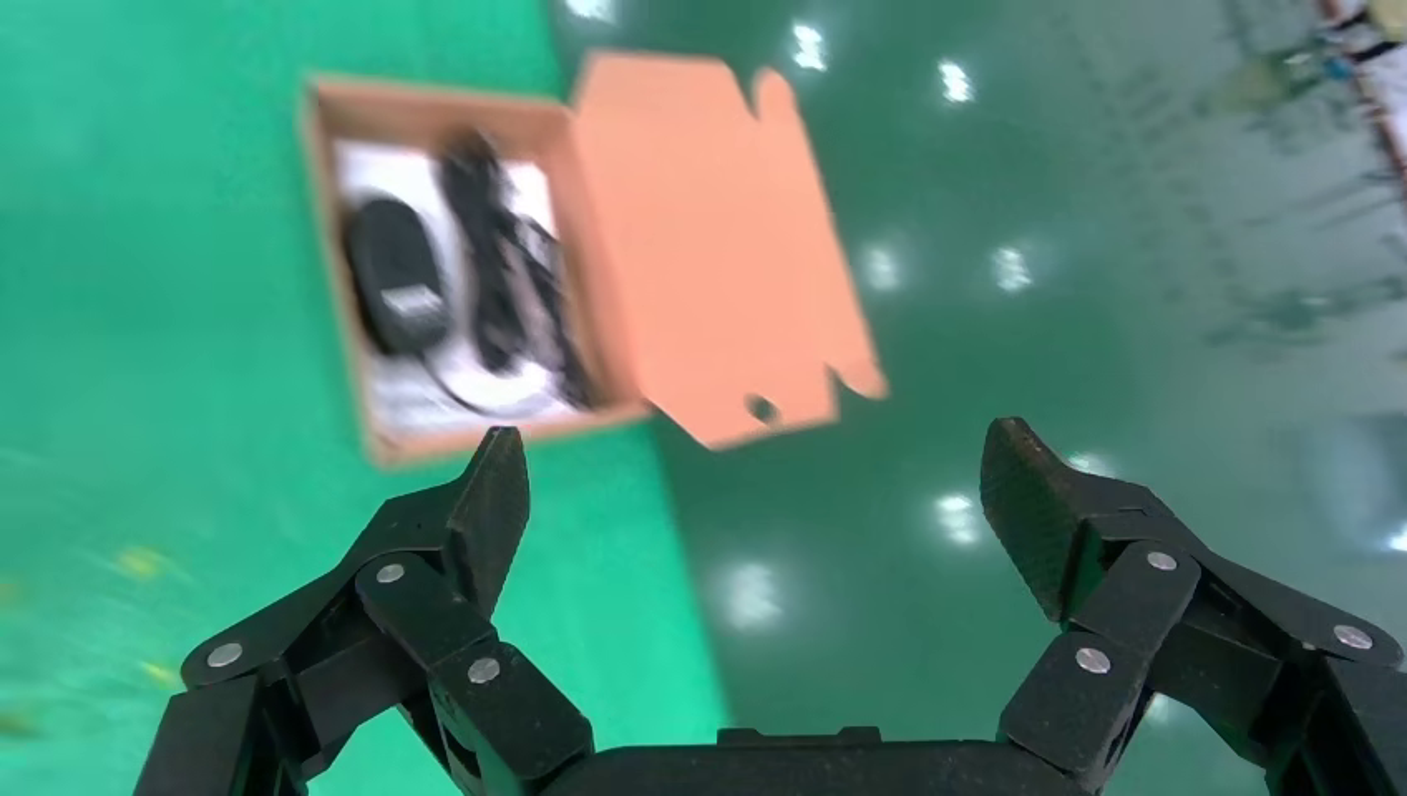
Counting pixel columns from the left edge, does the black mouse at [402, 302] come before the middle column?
Yes
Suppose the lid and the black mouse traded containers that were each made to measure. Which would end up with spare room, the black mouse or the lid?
The black mouse
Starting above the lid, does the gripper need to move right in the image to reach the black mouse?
No
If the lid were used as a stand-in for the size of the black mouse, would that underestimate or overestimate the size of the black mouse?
Overestimate
